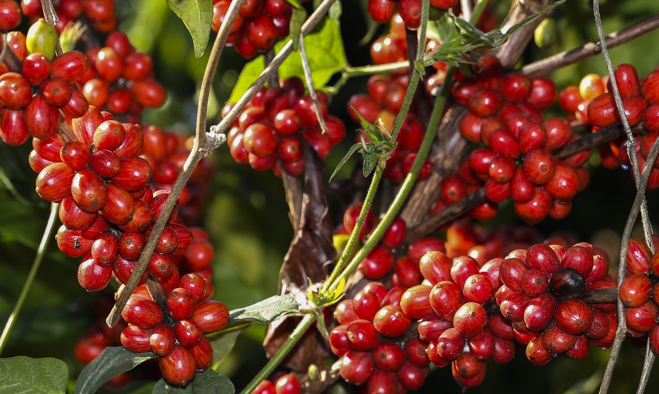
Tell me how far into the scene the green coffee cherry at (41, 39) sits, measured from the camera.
about 31.3 centimeters
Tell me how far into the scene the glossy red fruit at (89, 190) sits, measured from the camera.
about 30.9 centimeters
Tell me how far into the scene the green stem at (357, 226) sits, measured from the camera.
about 33.9 centimeters
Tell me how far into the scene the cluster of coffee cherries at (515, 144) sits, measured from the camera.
about 38.7 centimeters
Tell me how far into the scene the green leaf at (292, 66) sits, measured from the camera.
about 43.0 centimeters
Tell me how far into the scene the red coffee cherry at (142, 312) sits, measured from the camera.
about 33.7 centimeters
